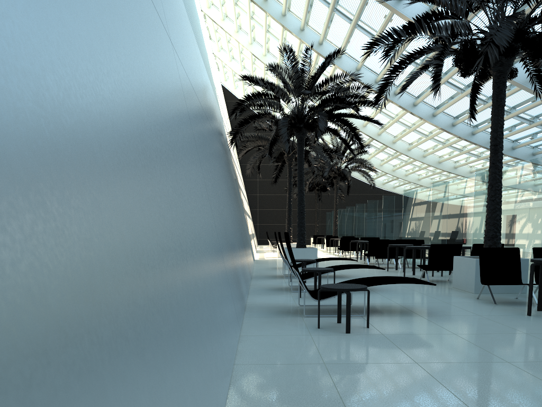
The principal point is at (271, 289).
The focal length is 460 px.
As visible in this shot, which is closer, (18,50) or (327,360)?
(18,50)

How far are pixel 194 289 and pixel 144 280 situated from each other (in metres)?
1.10

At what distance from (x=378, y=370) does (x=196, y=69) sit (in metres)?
6.84

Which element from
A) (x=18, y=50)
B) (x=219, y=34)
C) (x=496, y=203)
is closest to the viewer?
(x=18, y=50)

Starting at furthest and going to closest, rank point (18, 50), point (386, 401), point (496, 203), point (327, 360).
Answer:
point (496, 203), point (327, 360), point (386, 401), point (18, 50)

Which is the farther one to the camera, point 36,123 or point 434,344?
point 434,344

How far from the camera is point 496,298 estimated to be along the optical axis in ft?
26.2

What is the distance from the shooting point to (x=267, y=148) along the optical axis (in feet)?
59.4

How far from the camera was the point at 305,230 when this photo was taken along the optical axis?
14.6 meters

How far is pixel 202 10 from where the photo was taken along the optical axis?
2492 cm

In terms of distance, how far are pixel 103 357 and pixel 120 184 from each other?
82 cm

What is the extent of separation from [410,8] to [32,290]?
15886mm

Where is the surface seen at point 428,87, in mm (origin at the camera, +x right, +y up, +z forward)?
(6305, 8043, 18416)

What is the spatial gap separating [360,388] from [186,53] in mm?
5701

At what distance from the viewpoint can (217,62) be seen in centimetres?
3400

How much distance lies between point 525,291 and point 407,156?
1935 cm

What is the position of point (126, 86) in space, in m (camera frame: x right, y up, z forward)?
(-0.72, 1.01, 2.30)

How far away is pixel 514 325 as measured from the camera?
5.70 meters

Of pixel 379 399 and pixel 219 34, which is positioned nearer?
pixel 379 399

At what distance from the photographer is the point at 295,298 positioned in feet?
26.4

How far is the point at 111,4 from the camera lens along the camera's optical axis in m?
2.39

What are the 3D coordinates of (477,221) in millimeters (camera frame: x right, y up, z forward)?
(5048, 1664, 11270)

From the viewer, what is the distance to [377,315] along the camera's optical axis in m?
6.45
